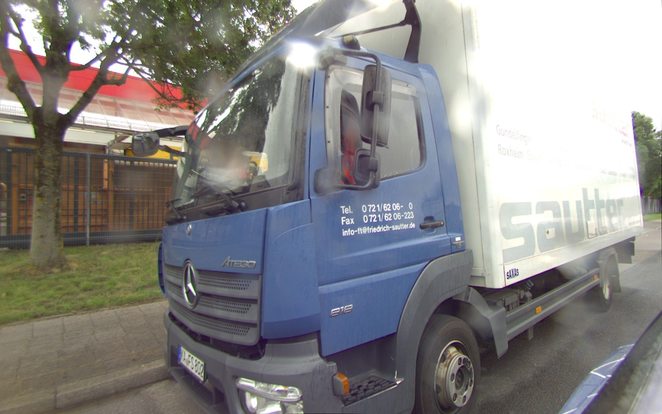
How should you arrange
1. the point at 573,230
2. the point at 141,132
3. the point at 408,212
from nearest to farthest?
1. the point at 408,212
2. the point at 141,132
3. the point at 573,230

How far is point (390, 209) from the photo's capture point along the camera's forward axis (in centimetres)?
203

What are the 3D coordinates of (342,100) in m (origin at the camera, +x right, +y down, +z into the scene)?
(0.09, -0.53, 1.85)

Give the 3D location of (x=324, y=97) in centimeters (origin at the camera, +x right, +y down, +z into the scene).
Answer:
(-1, -59, 200)

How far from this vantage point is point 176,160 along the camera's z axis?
340 centimetres

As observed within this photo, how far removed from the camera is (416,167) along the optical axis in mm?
2381

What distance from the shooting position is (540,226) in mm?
3044

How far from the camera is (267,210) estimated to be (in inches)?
67.7

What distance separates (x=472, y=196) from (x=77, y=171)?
35.1ft

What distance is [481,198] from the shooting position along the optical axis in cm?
262

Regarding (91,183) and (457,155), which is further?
(91,183)

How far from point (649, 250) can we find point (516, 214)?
1327 cm

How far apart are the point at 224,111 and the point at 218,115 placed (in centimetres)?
24

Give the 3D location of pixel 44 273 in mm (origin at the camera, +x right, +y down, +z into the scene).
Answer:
(-5031, 1217, 6118)

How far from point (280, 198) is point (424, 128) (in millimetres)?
1237

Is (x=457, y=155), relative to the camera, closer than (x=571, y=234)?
Yes

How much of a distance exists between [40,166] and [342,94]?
7043 millimetres

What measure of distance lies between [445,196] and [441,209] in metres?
0.13

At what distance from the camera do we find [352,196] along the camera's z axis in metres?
1.67

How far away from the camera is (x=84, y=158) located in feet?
31.6

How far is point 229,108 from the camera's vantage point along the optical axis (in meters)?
2.56

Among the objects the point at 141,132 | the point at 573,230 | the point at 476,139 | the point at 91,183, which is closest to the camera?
the point at 476,139

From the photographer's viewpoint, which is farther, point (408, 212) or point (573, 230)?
point (573, 230)
